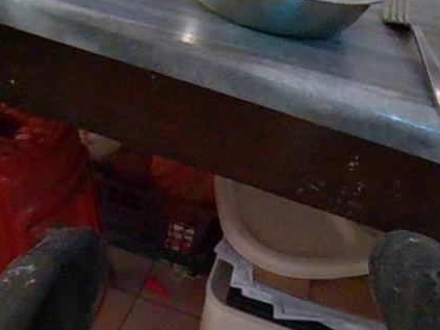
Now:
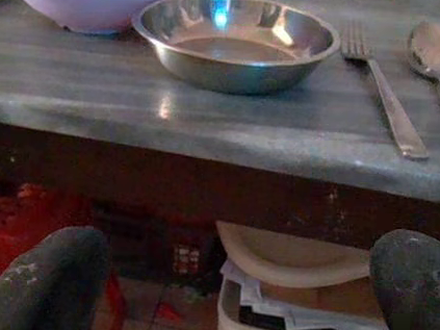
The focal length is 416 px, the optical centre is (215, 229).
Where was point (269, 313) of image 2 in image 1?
[259, 299]
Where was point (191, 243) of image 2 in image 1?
[188, 220]
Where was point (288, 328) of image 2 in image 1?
[276, 316]
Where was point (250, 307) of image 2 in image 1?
[239, 290]
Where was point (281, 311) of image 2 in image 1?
[271, 298]
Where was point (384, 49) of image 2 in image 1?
[426, 22]
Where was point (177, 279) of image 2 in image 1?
[168, 255]
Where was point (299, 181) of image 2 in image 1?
[325, 132]
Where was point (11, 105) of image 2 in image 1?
[18, 4]
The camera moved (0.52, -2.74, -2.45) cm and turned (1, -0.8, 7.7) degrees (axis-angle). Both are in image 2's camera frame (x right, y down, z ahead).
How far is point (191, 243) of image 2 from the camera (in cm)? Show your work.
In image 1: (188, 220)
Lens distortion: small
Without the rotation = (188, 220) rotated by (-1, 0.8, -7.7) degrees = (193, 231)
Shift in y = 231 - 243 = -12 px
Pixels from centre = 231 - 229 = 2 px
Depth = (focal length * move down - pixels from centre * move ahead) / shift = (416 * (-2.74) - 2 * (-2.45)) / (-12) = (-1139.84 - (-4.9)) / (-12) = -1134.94 / (-12) = 94.6 cm
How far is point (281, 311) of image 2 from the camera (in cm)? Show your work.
In image 1: (271, 298)
Lens distortion: small
Without the rotation = (271, 298) rotated by (-1, 0.8, -7.7) degrees = (286, 297)
Shift in y = 297 - 311 = -14 px
Pixels from centre = 297 - 229 = 68 px
Depth = (focal length * move down - pixels from centre * move ahead) / shift = (416 * (-2.74) - 68 * (-2.45)) / (-14) = (-1139.84 - (-166.6)) / (-14) = -973.24 / (-14) = 69.5 cm
